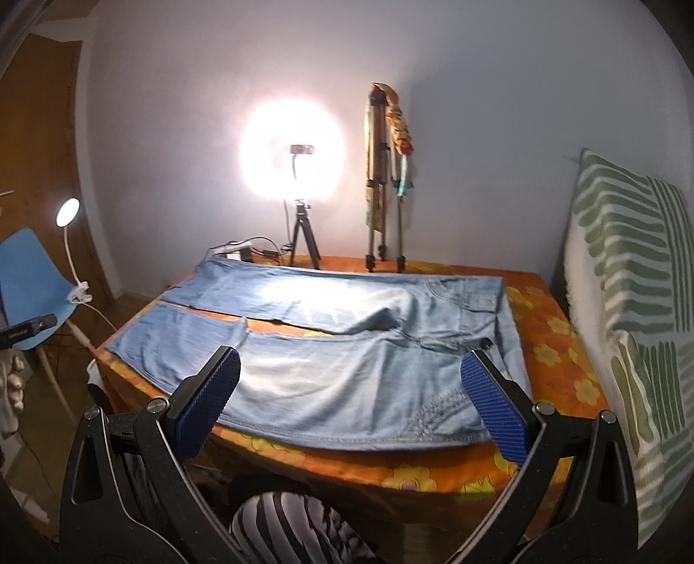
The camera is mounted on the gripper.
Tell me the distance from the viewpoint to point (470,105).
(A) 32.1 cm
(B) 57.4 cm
B
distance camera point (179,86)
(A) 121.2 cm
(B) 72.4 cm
B
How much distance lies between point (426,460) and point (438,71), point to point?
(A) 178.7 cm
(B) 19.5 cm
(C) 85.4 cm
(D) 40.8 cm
C
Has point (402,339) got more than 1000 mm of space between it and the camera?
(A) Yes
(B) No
B
